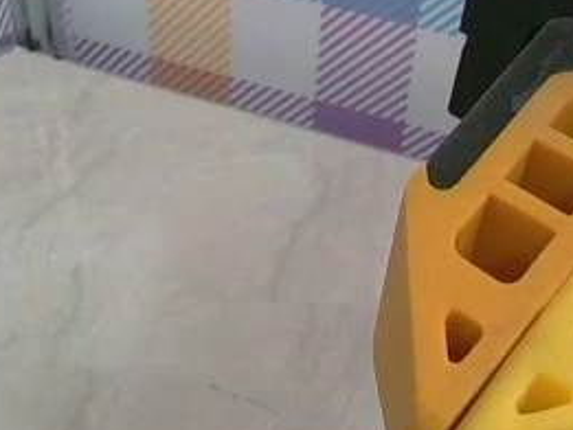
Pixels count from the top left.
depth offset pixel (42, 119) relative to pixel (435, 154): 60.2 cm
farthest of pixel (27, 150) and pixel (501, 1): Pixel (27, 150)
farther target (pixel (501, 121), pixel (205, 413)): Pixel (205, 413)
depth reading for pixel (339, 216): 61.9 cm
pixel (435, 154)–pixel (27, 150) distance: 60.1 cm
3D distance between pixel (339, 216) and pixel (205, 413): 20.9 cm
